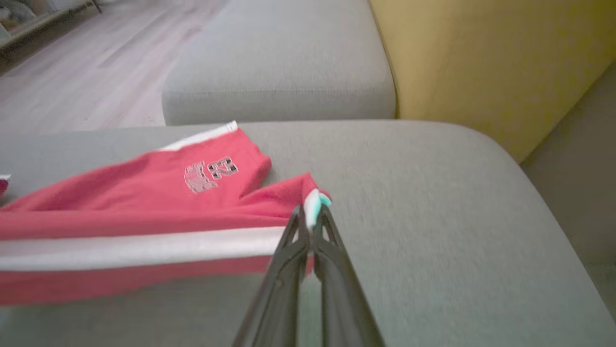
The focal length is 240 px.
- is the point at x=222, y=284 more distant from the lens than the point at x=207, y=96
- nope
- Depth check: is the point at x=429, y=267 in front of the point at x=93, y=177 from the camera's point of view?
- yep
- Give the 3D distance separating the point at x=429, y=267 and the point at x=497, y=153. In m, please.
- about 0.239 m
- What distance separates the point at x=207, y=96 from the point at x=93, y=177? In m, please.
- about 0.332 m
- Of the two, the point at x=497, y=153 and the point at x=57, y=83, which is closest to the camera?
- the point at x=497, y=153
